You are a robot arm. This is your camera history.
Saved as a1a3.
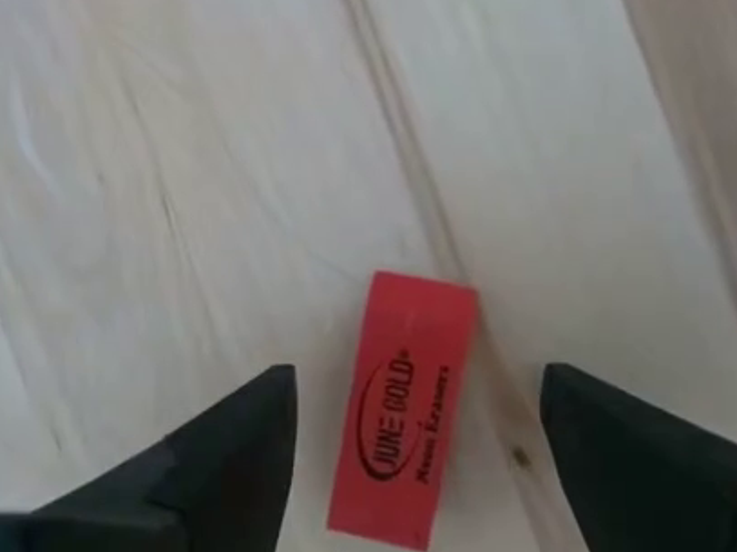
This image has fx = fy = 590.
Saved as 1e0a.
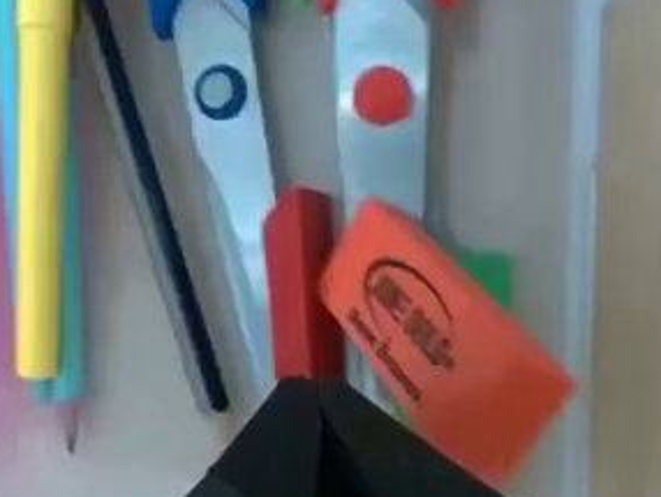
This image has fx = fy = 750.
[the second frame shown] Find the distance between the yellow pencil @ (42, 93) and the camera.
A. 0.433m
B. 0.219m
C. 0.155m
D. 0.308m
C.
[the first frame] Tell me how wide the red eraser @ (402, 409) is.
0.018m
